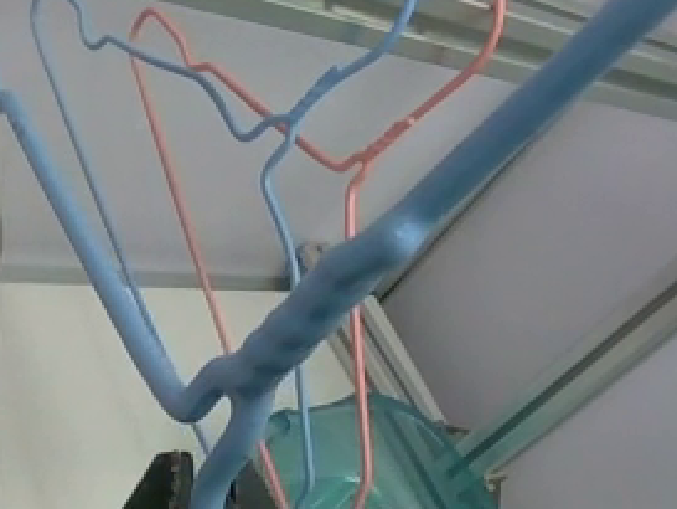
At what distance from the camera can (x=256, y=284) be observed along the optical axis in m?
1.068

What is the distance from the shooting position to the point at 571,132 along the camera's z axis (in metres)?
1.029

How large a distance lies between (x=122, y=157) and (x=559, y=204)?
1.486 feet

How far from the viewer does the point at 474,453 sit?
0.912 metres

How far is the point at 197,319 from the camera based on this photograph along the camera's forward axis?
94.9 centimetres

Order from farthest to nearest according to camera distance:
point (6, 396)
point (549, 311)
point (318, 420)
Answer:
point (549, 311)
point (318, 420)
point (6, 396)

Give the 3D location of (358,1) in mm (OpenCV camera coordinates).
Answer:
(6, -90, 362)

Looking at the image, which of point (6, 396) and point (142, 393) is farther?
point (142, 393)

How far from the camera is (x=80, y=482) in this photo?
0.731 meters

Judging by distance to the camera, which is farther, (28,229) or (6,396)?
(28,229)

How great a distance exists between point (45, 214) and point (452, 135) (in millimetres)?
432

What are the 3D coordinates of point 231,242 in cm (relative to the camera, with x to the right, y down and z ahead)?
(-11.2, -1.2, 100.8)

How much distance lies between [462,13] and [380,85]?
541 mm

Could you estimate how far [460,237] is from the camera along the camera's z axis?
1130 mm

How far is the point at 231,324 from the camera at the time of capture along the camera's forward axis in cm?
97.7

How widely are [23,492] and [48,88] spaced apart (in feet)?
1.014

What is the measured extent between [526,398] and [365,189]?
11.58 inches

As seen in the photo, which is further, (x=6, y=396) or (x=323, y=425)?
(x=323, y=425)

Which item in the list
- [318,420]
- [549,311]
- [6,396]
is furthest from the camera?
[549,311]

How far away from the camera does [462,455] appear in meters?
0.918

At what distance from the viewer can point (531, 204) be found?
1.060m

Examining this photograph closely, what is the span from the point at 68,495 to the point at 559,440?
501mm

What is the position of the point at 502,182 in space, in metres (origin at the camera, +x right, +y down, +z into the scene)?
(0.172, -0.075, 1.092)
